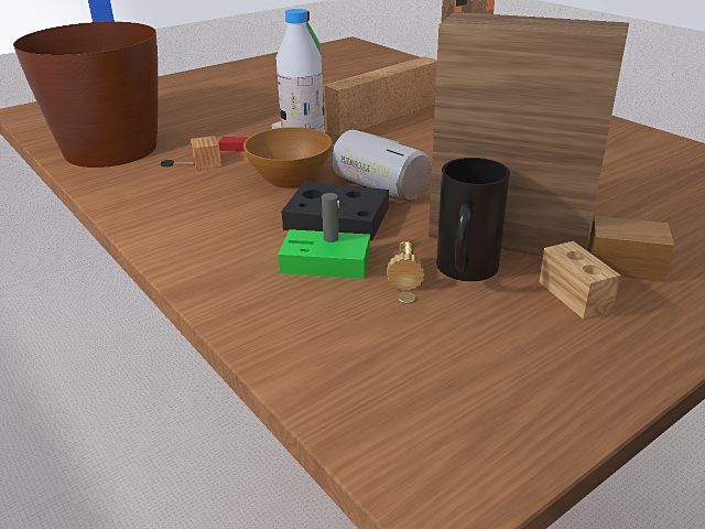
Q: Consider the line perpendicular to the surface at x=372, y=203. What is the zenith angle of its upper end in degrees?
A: 1°
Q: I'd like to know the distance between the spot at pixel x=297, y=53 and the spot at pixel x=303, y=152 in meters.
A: 0.134 metres
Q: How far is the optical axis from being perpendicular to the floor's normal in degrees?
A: 32°
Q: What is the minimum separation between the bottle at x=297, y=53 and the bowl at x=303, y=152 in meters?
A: 0.013 metres
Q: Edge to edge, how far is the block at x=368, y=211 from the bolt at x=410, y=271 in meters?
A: 0.055 metres
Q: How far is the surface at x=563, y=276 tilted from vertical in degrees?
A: 0°
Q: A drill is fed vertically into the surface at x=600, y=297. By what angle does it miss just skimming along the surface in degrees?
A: 0°
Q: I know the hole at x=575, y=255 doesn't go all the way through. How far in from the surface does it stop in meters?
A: 0.009 metres
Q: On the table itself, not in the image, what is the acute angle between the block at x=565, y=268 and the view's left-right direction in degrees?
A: 68°
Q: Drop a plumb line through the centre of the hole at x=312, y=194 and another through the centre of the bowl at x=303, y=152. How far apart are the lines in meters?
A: 0.109 metres
